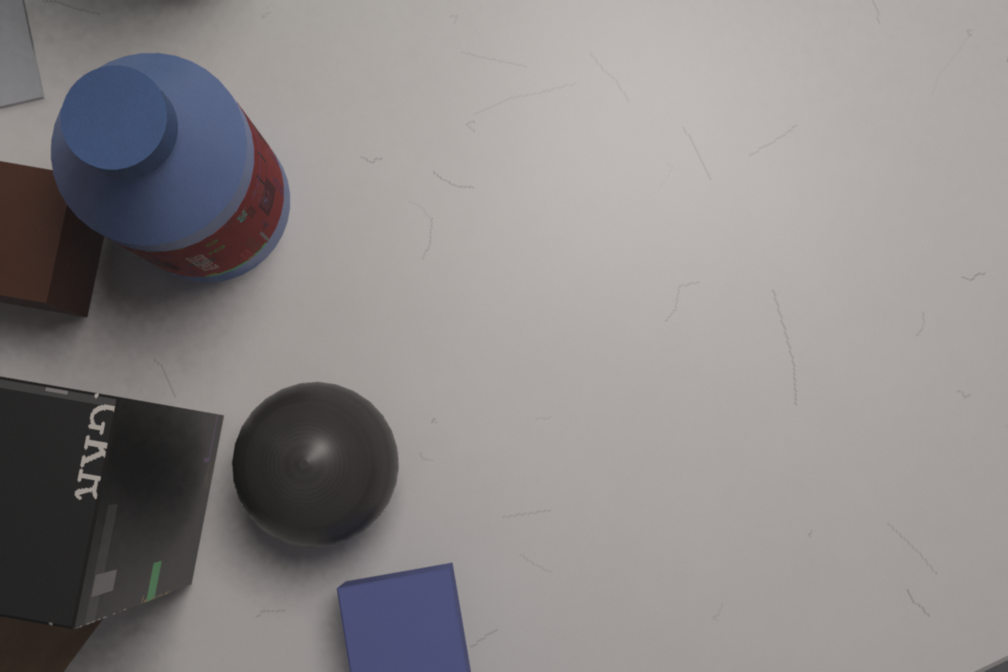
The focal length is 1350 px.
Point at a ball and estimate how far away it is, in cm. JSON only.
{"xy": [315, 464], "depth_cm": 43.5}
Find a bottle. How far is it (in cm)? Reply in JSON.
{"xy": [169, 168], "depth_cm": 39.5}
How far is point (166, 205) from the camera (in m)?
0.40
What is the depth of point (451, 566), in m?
0.48
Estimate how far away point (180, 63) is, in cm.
41.5
